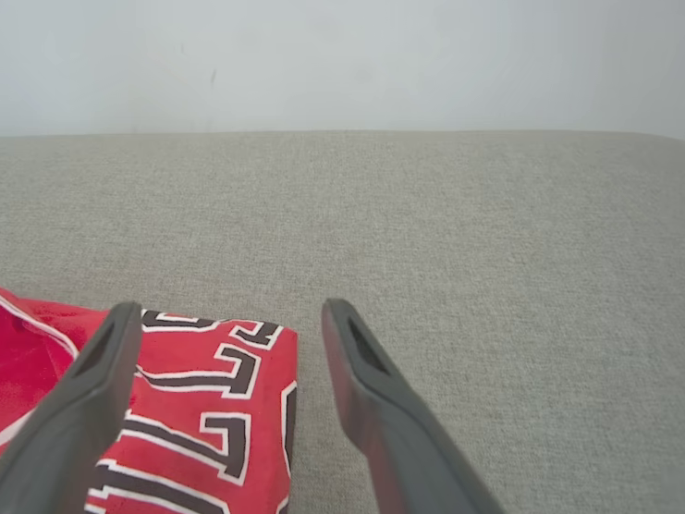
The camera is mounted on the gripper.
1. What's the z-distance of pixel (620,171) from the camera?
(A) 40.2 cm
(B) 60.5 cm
A
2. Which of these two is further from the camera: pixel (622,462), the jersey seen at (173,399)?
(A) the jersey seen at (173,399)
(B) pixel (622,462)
B
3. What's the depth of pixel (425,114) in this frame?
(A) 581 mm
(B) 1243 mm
A
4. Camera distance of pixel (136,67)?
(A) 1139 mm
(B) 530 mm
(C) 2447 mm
B
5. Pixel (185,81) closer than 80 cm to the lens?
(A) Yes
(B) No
A
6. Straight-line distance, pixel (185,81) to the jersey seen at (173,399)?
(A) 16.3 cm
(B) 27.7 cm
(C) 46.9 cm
C
